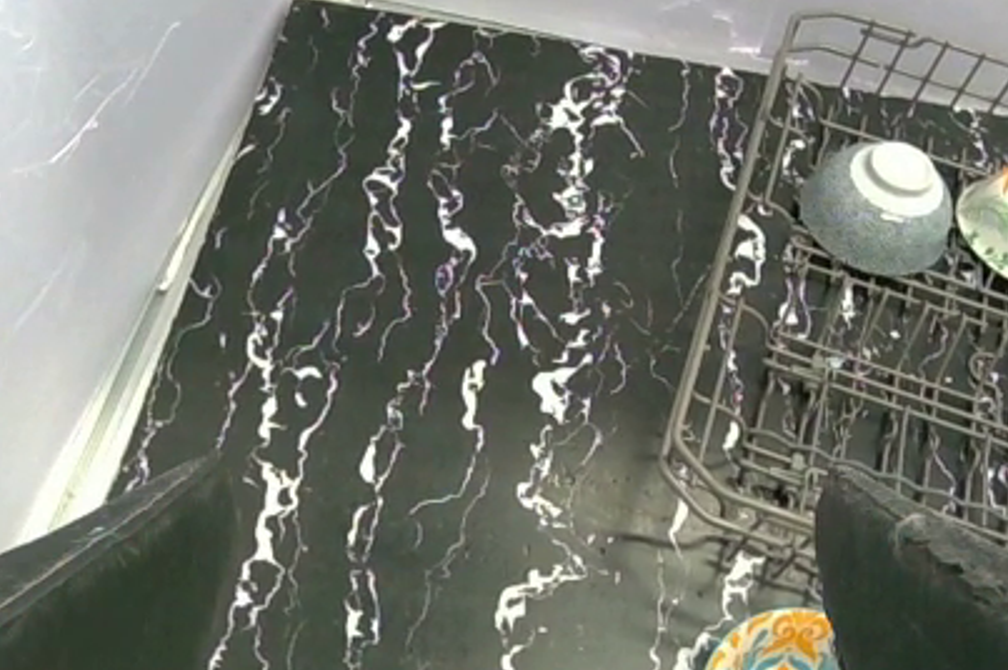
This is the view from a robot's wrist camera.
**Question:** Is the measured width of the speckled bowl at x=879, y=208 below 8cm? Return a boolean.
**Answer:** False

**Question:** which way must the speckled bowl at x=879, y=208 travel sideways to end up centred in the photo?
**Answer:** Left.

